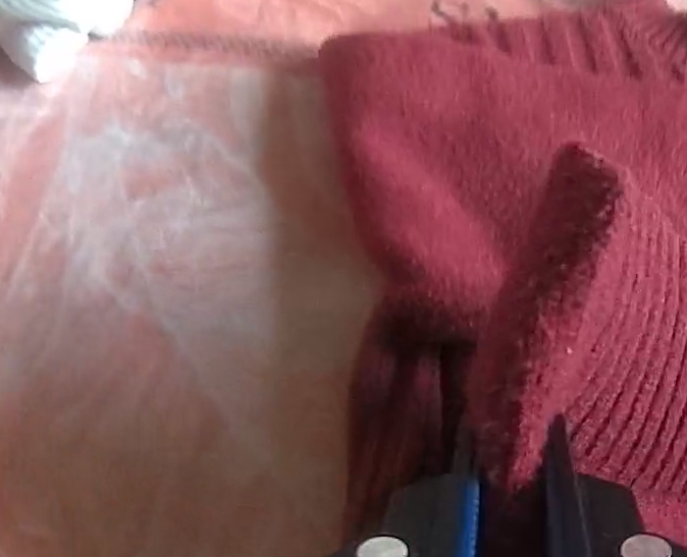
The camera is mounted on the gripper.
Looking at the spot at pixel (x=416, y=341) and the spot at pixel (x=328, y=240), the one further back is the spot at pixel (x=328, y=240).
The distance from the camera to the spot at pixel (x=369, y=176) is 25.2 centimeters.
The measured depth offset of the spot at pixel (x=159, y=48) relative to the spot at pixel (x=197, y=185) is 5.7 centimeters.
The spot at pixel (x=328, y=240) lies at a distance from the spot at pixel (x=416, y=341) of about 7.2 centimeters.
